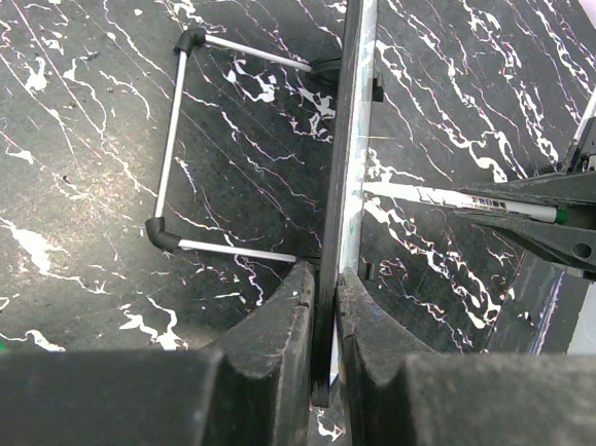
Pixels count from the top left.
If the marker at (416,194) swapped spots with whatever lies at the centre of the frame, would the marker at (416,194) head left or right?
=> left
In the picture, if the thin white shaft at (212,40) slid a little to the left, would the sideways gap between the thin white shaft at (212,40) and the marker at (416,194) widen?
=> yes
